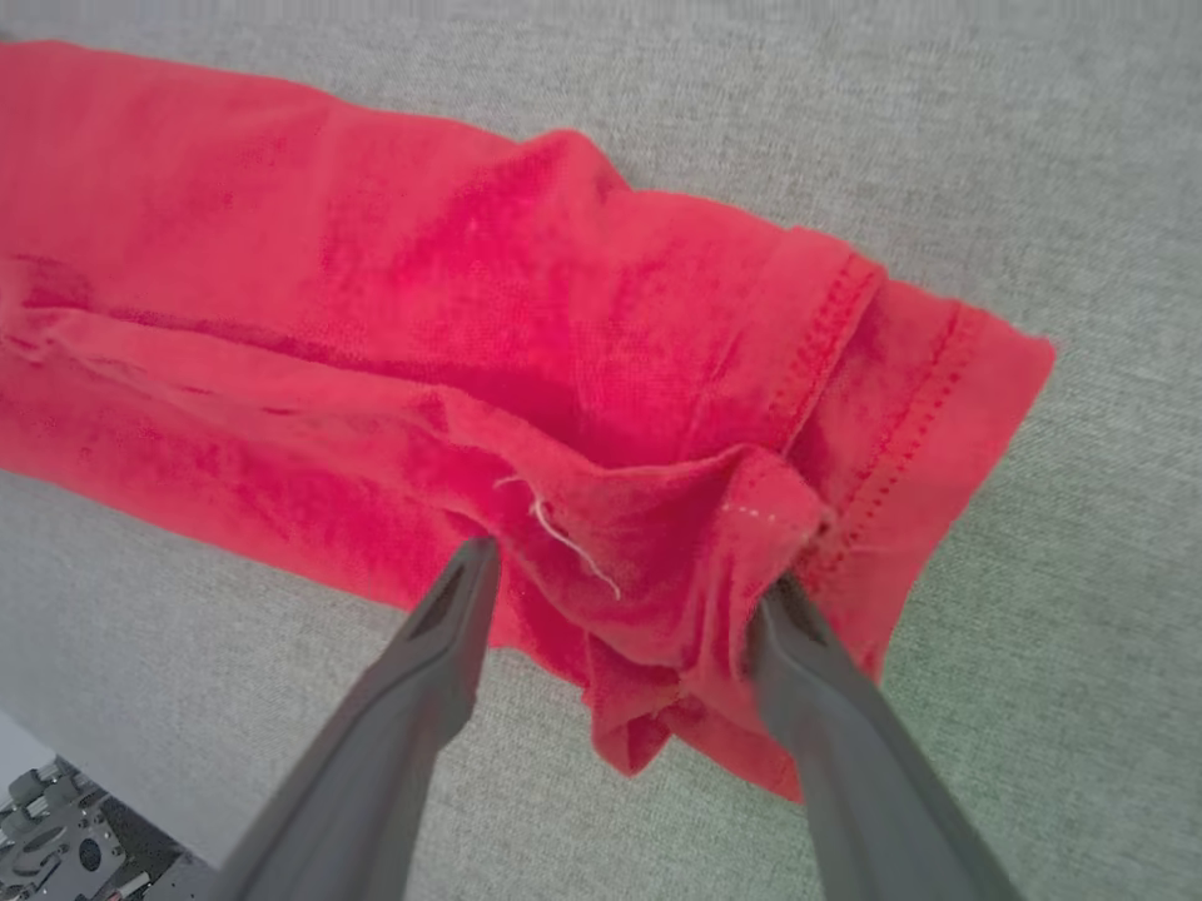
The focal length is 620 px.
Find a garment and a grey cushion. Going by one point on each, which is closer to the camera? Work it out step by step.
Garment: pixel (311, 320), depth: about 15.5 cm
Grey cushion: pixel (1117, 170), depth: about 12.1 cm
Comparison: 12.1 < 15.5
Closer to the camera: grey cushion
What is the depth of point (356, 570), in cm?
15.6
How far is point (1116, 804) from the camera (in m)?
0.114
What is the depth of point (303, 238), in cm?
15.6
